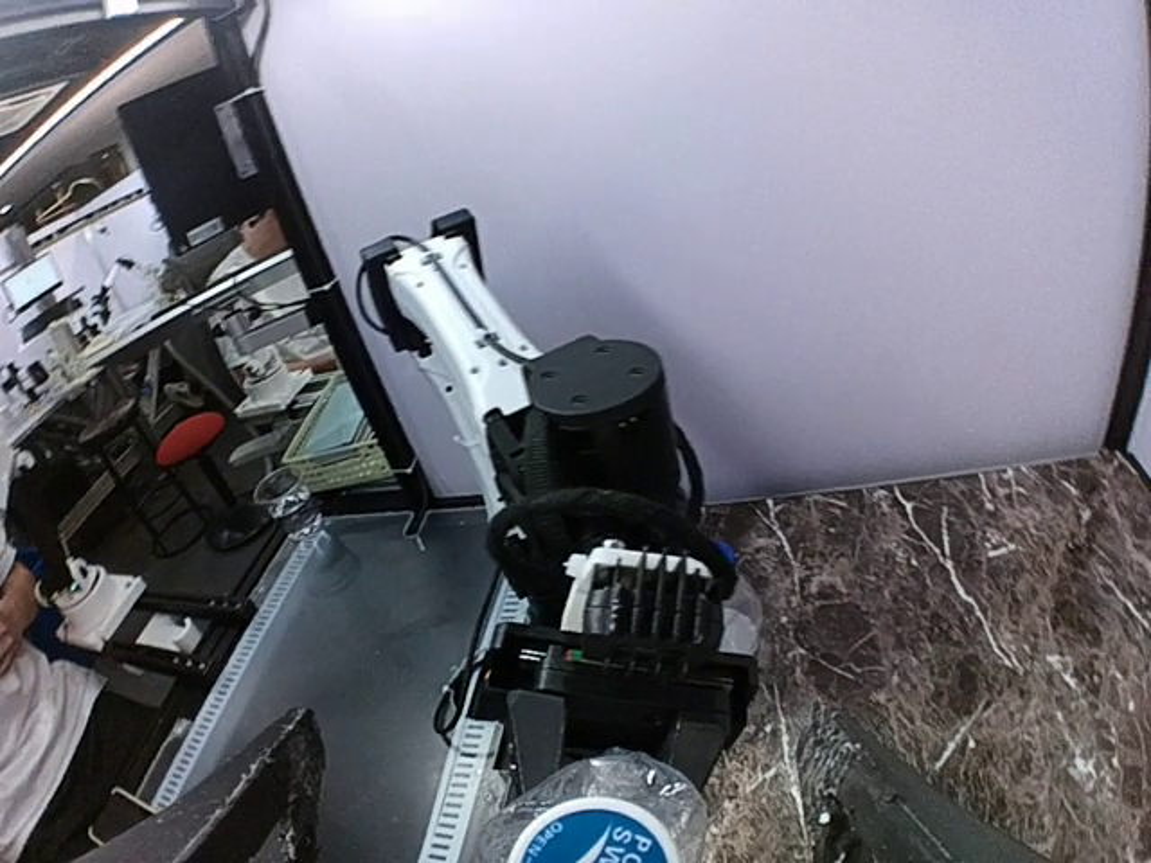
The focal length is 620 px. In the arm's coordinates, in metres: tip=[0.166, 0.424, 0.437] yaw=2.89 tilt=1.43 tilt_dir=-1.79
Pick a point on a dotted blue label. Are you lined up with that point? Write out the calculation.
Dotted blue label: pixel (597, 835)
Where the gripper would land if lowered straight down: below the image
Gap right in the image ≈ 0.002 m
Gap up in the image ≈ -0.010 m, ignoring height (the point only appears above the landing spot because of the viewpoint)
Image right, in the arm's axes = (cos(yaw), sin(yaw)) = (cos(2.89), sin(2.89)) = (-0.969, 0.249)
Image up, in the arm's axes = (-sin(yaw), cos(yaw)) = (-0.249, -0.969)
Move = gap right × image right + gap up × image up = 0.002 × (-0.969, 0.249) + (-0.010) × (-0.249, -0.969) = (0.001, 0.010) m
New position = tip + move = (0.166, 0.424) + (0.001, 0.010) = (0.167, 0.434) m
Length of the move = √(0.001² + 0.010²) = 0.010 m
Lined up (within 0.02 m)? 0.010 < 0.02, so yes
